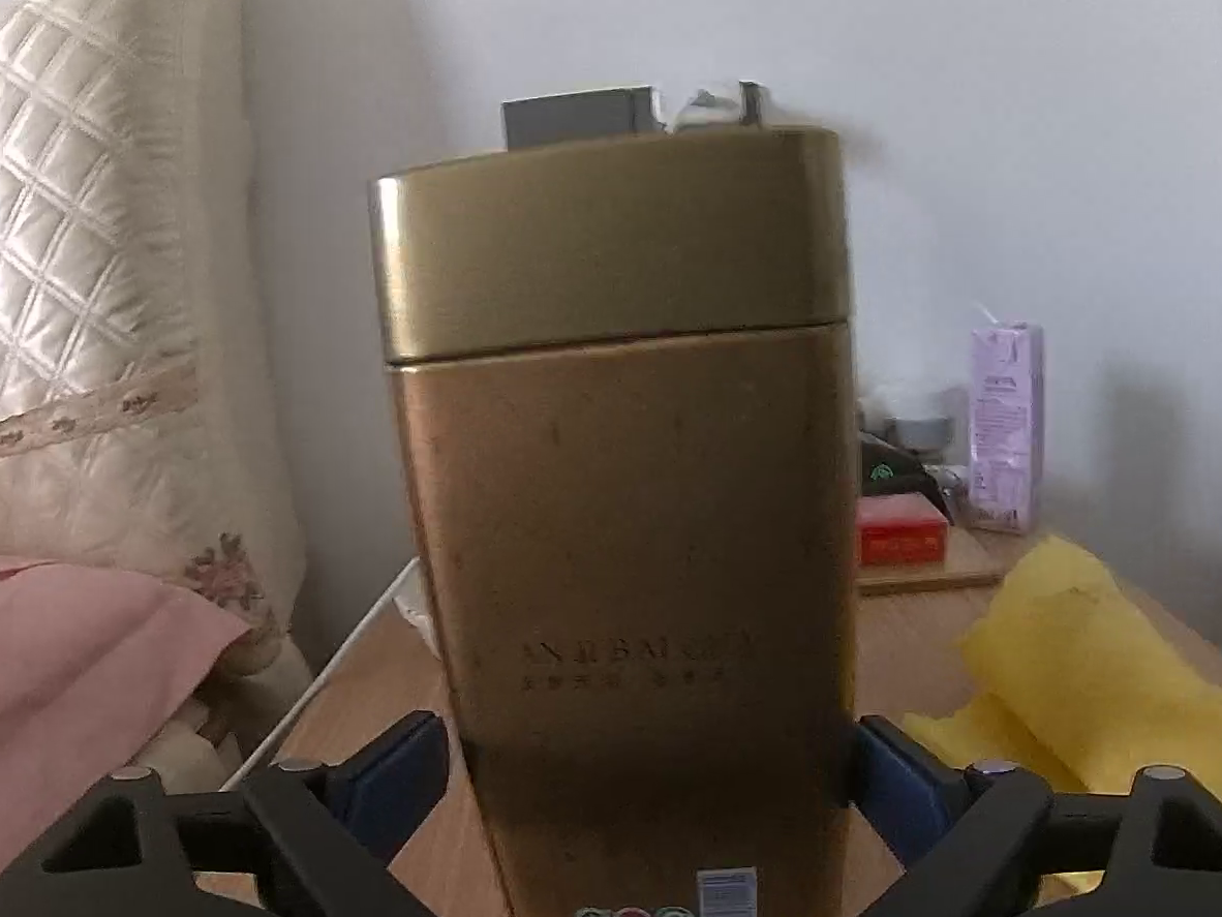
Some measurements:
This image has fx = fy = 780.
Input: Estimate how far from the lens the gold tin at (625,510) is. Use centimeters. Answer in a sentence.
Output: The gold tin at (625,510) sits 10.9 cm from the camera.
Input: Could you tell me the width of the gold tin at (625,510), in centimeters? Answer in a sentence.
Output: Edge to edge, the gold tin at (625,510) spans 6.5 cm.
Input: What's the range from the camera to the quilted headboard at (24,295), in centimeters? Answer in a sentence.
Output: The distance between the lens and the quilted headboard at (24,295) is 35.5 cm.
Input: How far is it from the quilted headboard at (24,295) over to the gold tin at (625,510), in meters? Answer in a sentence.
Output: The straight-line distance between the quilted headboard at (24,295) and the gold tin at (625,510) is 0.488 m.
